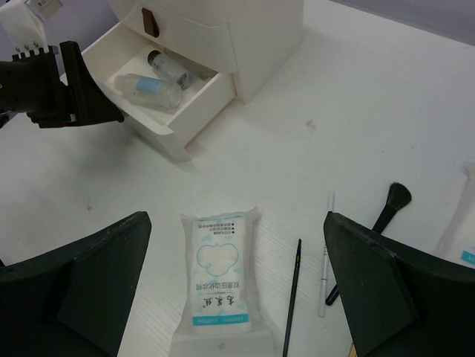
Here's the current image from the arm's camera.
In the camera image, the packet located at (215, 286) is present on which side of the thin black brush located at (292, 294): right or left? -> left
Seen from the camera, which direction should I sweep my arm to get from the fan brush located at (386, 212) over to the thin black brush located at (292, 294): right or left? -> left
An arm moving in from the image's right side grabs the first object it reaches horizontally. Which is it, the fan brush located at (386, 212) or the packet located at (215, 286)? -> the fan brush
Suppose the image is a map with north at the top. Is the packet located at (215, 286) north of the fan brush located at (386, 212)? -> no
